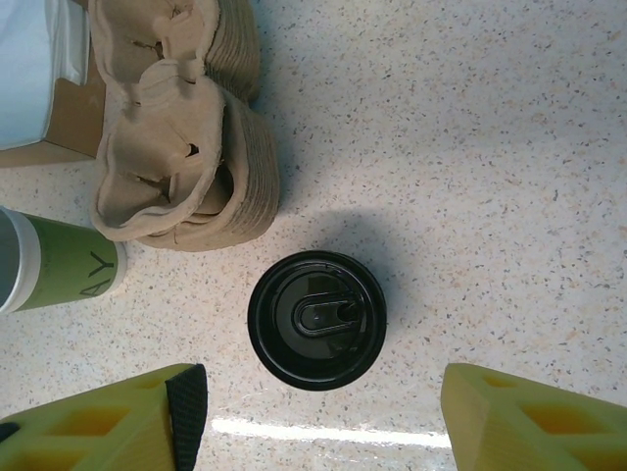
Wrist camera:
If the image is rotated 180 degrees, which side of the cup does the black lid end up on: left or right?
1. right
2. left
2.

If the cup stays put and the black lid is nudged sideways toward it, is the black lid nudged right or left?
1. right
2. left
2.

